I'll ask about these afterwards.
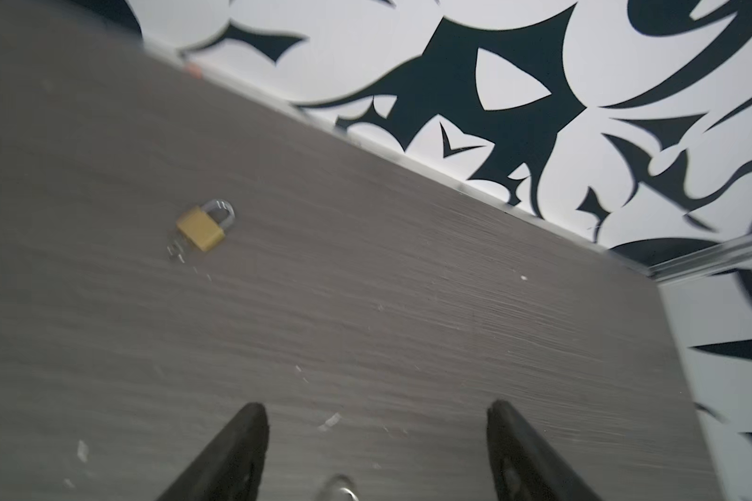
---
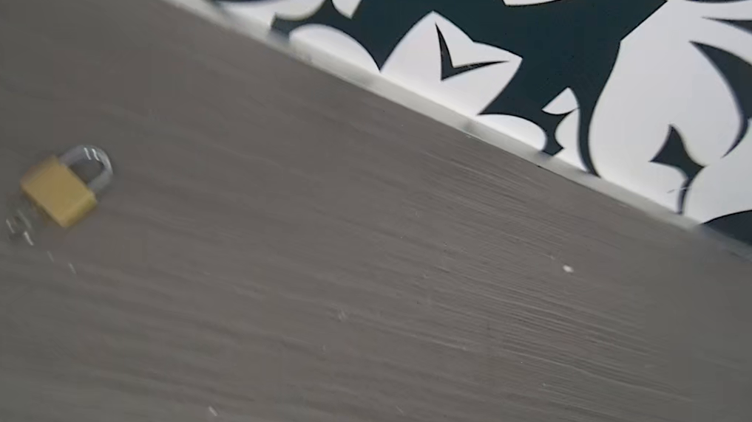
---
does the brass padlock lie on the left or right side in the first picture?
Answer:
Left
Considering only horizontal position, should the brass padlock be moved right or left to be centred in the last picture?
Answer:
Right
